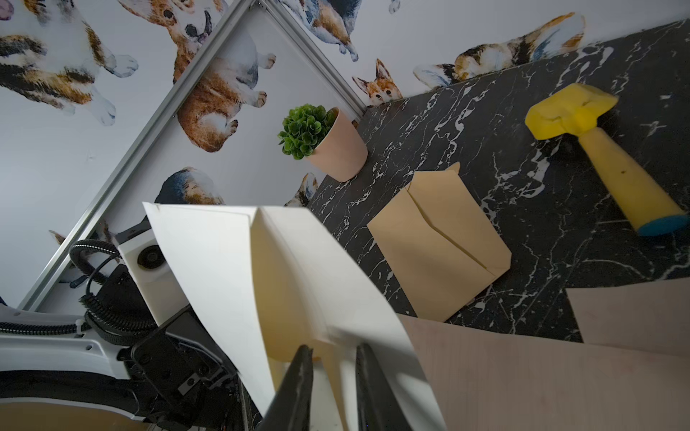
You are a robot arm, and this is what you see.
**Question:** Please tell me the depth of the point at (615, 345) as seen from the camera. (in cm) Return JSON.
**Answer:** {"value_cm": 17.4}

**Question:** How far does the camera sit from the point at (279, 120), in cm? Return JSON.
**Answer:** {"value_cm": 70.9}

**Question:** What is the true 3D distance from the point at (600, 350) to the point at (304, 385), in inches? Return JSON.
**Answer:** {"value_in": 9.2}

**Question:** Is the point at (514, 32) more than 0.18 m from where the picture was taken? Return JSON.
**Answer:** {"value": true}

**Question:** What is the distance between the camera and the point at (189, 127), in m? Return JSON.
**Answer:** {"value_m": 0.618}

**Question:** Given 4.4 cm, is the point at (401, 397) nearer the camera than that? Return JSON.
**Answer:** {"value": false}

